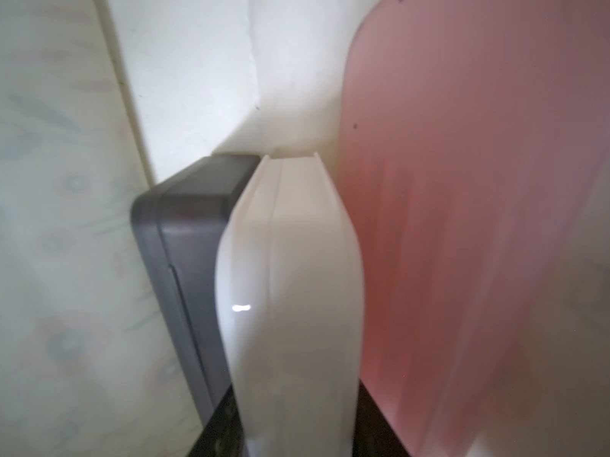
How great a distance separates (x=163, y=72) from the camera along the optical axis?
0.10 m

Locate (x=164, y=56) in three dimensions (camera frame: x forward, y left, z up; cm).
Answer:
(10.1, 5.7, 6.4)

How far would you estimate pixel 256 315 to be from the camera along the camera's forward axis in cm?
6.0

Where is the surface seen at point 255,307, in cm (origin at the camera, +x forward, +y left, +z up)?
(6.0, 1.2, -1.8)

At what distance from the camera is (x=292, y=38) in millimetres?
91

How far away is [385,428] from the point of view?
6.8 centimetres

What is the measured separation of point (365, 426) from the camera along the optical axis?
6.9 cm

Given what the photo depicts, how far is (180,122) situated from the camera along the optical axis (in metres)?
0.11

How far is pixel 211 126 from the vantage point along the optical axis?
0.11 metres

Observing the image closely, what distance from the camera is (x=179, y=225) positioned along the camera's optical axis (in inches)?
3.62

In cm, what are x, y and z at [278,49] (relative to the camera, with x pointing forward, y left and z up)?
(9.3, 1.0, 6.0)

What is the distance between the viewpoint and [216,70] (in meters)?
0.10
